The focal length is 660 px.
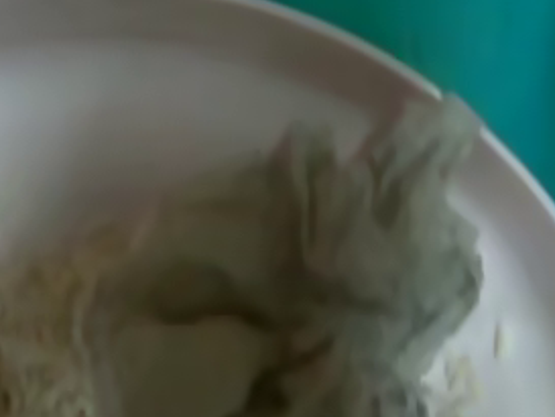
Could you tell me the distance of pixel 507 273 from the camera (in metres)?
0.114

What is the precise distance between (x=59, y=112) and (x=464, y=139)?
0.229 ft

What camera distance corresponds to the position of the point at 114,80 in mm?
119

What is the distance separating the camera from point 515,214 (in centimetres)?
10.6

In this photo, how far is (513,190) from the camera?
10.4 centimetres

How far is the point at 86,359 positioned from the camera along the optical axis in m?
0.120

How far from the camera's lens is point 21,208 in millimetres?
124

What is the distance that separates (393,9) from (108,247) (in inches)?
2.61

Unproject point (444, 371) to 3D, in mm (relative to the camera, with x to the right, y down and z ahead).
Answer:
(32, 31, 122)

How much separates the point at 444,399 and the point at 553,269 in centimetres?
3.4

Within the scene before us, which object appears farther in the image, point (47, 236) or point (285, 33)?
point (47, 236)

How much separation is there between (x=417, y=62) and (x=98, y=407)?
8.4cm

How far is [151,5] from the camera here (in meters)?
0.106

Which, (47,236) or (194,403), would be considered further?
(47,236)

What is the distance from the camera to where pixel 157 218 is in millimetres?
121

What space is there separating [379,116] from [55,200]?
6.0 cm

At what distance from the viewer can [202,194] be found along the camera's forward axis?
12.0cm

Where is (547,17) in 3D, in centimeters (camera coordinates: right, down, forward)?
(4.8, -3.4, 11.6)

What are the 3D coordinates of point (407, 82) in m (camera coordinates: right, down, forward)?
(0.020, -0.019, 0.101)
